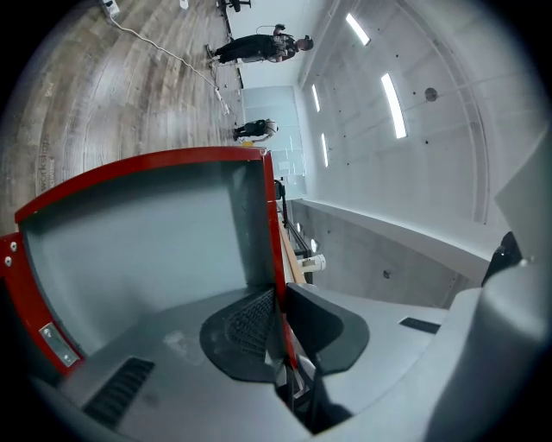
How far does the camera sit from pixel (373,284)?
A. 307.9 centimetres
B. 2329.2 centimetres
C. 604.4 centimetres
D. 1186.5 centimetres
A.
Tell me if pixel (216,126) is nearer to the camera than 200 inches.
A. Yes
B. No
A.
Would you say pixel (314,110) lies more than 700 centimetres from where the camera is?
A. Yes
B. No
B.
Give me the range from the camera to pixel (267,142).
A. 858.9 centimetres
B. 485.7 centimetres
B.
